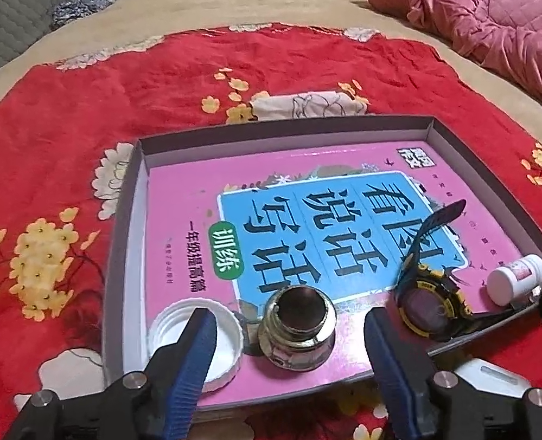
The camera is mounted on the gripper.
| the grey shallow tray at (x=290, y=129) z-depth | 299 millimetres |
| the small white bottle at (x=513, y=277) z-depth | 173 millimetres |
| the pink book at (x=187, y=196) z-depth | 260 millimetres |
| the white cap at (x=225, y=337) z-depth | 170 millimetres |
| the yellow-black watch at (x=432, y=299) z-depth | 159 millimetres |
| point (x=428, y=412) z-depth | 64 millimetres |
